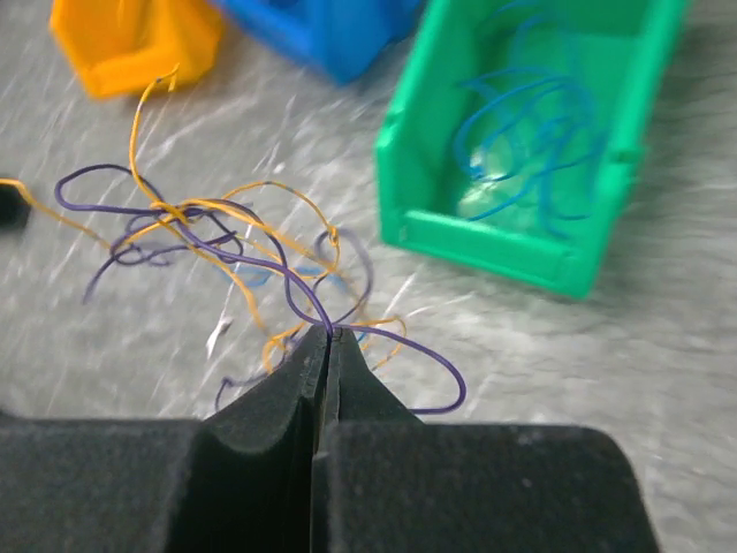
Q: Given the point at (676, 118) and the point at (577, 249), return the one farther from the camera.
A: point at (676, 118)
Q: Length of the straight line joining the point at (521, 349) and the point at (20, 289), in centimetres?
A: 45
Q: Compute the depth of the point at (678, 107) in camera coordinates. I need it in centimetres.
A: 29
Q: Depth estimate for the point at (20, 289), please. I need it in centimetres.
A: 46
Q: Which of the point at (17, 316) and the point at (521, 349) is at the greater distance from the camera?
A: point at (17, 316)
